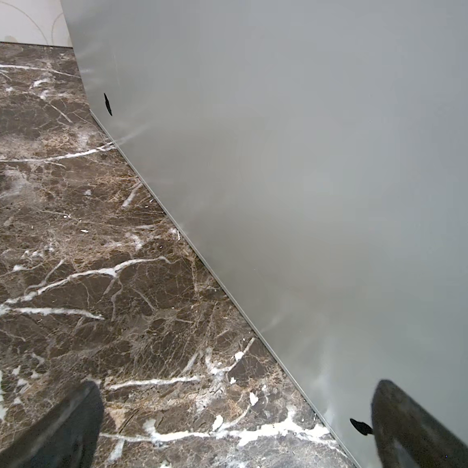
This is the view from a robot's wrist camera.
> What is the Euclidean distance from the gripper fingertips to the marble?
It measures 27.2 cm.
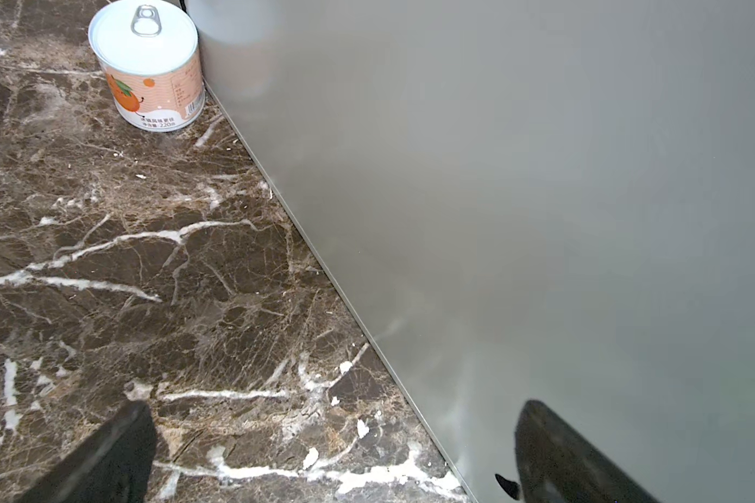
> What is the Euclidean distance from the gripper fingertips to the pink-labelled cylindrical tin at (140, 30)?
It measures 29.8 cm.
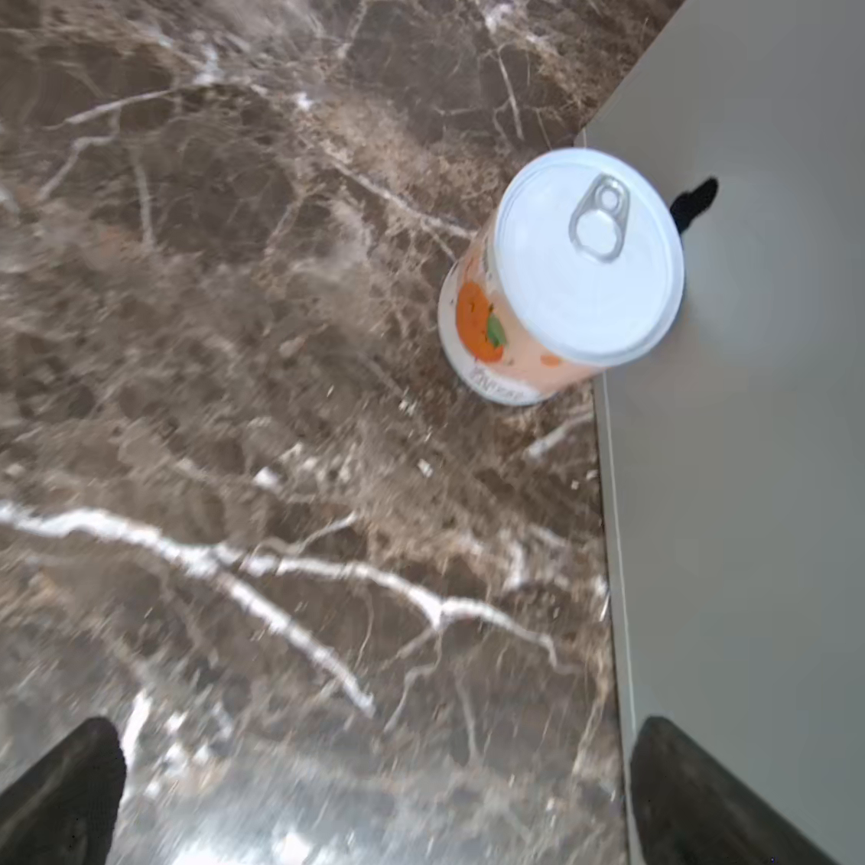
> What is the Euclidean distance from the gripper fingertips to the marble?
It measures 16.7 cm.
